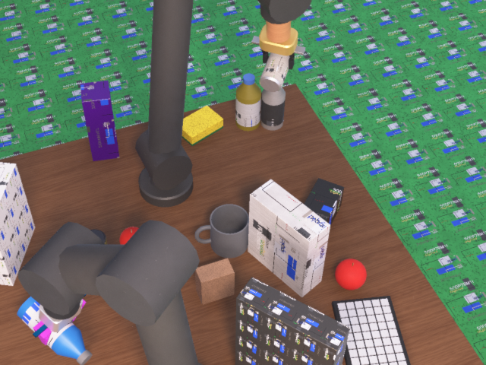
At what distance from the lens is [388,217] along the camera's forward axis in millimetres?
2952

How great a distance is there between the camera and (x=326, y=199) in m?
1.777

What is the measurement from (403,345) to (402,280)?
17.6 centimetres

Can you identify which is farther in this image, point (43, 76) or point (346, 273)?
point (43, 76)

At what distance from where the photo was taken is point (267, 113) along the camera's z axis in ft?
6.518

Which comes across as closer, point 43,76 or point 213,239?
point 213,239

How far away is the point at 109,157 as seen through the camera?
194.1 centimetres

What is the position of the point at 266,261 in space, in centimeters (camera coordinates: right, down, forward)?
(5.4, 17.7, 171.2)

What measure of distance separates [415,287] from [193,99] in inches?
74.31

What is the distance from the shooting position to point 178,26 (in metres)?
1.503

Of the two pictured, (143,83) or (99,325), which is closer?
(99,325)

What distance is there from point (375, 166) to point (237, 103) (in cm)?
129.6

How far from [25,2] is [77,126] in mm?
974

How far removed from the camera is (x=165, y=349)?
47.92 inches

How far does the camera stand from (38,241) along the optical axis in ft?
5.806

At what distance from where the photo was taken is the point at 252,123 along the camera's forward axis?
6.584 feet

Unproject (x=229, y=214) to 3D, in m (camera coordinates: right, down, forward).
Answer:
(-0.031, 0.075, 1.764)
